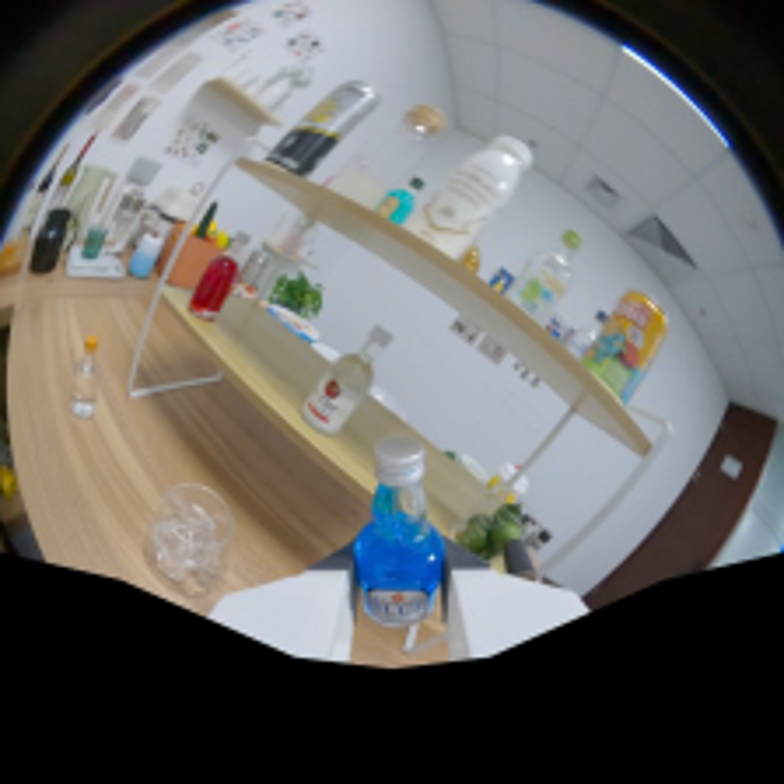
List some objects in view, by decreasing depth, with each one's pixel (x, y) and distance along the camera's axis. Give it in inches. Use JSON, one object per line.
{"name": "green potted plant", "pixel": [295, 292], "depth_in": 54.8}
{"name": "wooden shelf", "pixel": [274, 369], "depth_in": 11.6}
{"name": "red liquid bottle", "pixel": [218, 281], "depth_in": 10.1}
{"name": "white bottle", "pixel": [344, 386], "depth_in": 9.3}
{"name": "wooden shelf", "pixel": [439, 274], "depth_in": 8.4}
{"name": "clear glass", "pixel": [190, 530], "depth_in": 7.8}
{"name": "white bottle", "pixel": [456, 215], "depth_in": 7.8}
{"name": "clear bottle with green cap", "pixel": [544, 281], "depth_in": 7.6}
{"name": "yellow can", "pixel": [624, 348], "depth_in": 7.0}

